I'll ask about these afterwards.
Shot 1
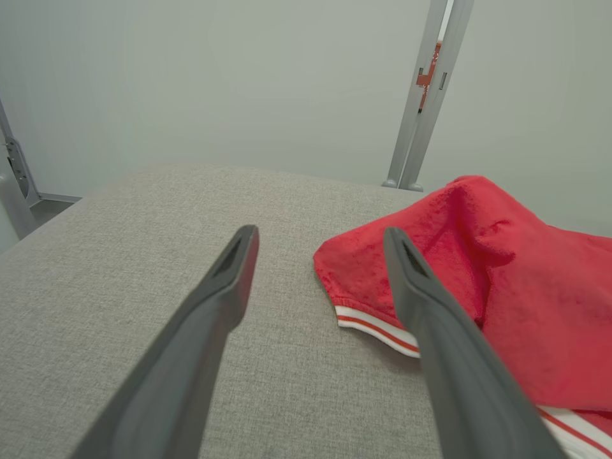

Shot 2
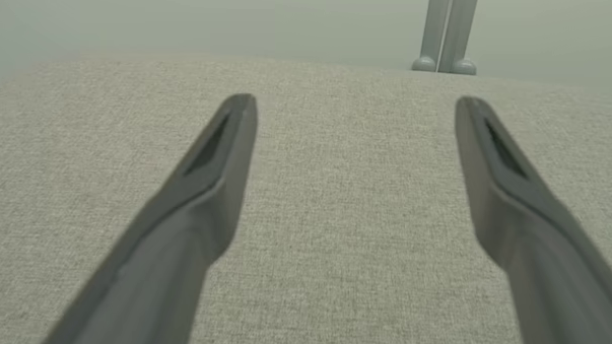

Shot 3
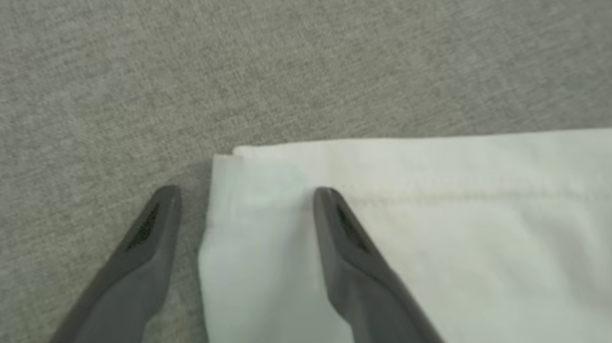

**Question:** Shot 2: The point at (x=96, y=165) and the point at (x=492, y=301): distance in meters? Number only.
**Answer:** 0.252

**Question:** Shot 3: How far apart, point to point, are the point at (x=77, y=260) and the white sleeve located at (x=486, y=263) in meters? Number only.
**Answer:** 0.103

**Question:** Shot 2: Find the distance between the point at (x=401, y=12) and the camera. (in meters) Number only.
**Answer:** 0.751

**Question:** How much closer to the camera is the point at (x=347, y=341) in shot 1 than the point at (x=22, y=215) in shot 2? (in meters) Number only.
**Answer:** 0.071

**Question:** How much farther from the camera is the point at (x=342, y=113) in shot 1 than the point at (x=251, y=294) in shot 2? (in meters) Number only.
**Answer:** 0.448

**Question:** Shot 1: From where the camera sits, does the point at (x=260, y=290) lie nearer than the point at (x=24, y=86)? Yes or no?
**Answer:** yes

